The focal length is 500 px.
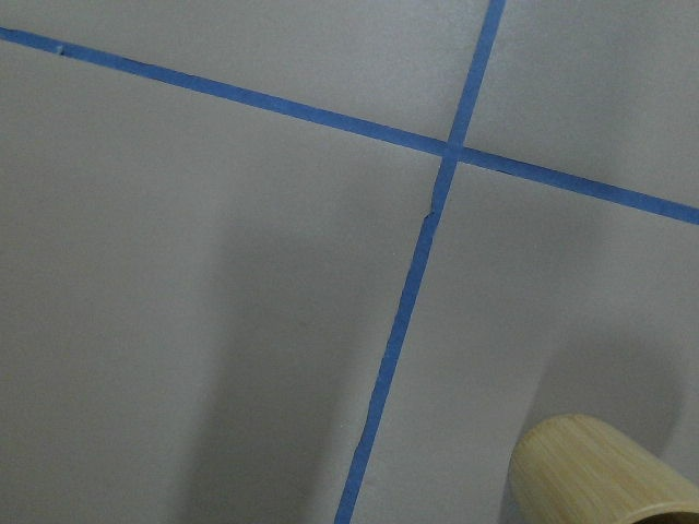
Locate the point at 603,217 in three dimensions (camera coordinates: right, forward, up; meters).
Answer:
(0.160, 0.321, 0.027)

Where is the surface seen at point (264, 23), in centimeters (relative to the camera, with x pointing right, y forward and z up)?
(-5.9, 34.5, 16.2)

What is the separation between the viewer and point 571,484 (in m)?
0.237

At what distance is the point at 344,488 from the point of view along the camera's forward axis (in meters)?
0.333

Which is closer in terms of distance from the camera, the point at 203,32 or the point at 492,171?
the point at 492,171

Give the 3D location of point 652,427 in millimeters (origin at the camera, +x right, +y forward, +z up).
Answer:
(189, 315, -105)

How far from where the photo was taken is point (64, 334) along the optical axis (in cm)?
35.4

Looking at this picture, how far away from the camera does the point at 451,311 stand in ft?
1.079

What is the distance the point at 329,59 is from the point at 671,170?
232 millimetres

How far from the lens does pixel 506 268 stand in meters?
0.326

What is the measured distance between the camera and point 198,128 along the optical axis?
34.8cm

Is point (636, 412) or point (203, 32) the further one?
point (203, 32)

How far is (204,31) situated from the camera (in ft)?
1.147

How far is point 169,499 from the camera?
1.128 ft

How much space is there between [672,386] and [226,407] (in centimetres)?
28.7

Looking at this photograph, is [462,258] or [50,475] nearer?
[462,258]

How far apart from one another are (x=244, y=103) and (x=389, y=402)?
0.224 metres

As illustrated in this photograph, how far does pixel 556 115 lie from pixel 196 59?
9.65 inches

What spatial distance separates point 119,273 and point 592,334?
318 mm

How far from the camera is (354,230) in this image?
0.336 meters

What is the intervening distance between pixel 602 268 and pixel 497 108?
4.81 inches
